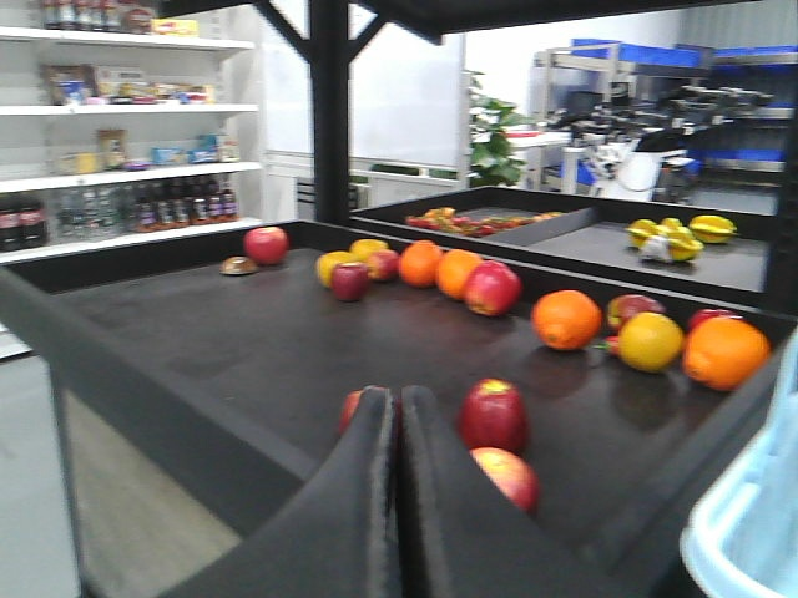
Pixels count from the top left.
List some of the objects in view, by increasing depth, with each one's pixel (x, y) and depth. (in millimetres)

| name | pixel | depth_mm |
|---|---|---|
| light blue plastic basket | [740, 540] | 337 |
| red apple | [493, 412] | 600 |
| orange fruit | [721, 354] | 761 |
| yellow fruit | [648, 341] | 814 |
| red apple | [702, 315] | 882 |
| orange fruit | [566, 319] | 888 |
| red apple | [624, 308] | 935 |
| red apple | [491, 289] | 1036 |
| red apple | [349, 280] | 1131 |
| orange fruit | [455, 267] | 1132 |
| orange fruit | [418, 263] | 1210 |
| yellow fruit | [326, 264] | 1216 |
| red apple | [382, 265] | 1256 |
| yellow fruit | [360, 249] | 1322 |
| red apple | [266, 246] | 1376 |
| yellow fruit | [707, 228] | 1549 |
| dark glass bottle | [31, 214] | 2632 |

